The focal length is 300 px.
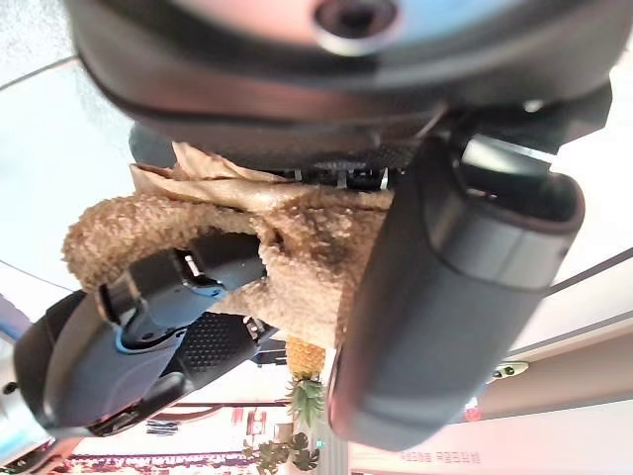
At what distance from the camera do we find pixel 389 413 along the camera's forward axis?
0.084 m

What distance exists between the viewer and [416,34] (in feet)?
0.165

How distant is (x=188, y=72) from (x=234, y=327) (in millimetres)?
172

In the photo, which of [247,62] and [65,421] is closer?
[247,62]

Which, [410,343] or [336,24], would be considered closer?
[336,24]

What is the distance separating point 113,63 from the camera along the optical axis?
0.052 metres

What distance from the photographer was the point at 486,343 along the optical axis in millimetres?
66

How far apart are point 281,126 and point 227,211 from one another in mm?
81

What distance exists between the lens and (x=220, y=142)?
7.5 centimetres

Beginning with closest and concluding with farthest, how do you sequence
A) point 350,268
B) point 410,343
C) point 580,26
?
1. point 580,26
2. point 410,343
3. point 350,268

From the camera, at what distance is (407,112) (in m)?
0.063

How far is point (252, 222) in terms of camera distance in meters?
0.132

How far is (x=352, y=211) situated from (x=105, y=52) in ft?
0.278

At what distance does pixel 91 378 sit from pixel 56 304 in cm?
8.1

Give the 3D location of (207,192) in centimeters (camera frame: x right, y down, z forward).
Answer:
(-5.9, -2.7, 13.7)

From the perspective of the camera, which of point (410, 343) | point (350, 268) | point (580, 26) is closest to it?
point (580, 26)

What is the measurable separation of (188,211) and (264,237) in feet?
0.139

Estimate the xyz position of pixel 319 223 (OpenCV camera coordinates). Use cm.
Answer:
(-0.6, -1.1, 11.8)

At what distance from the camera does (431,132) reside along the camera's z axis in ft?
0.219

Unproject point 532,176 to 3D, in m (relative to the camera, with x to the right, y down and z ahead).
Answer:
(0.039, -0.015, 0.060)

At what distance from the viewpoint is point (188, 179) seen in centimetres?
14.2

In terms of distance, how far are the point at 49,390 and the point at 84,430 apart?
37mm

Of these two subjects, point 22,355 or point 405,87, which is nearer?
point 405,87
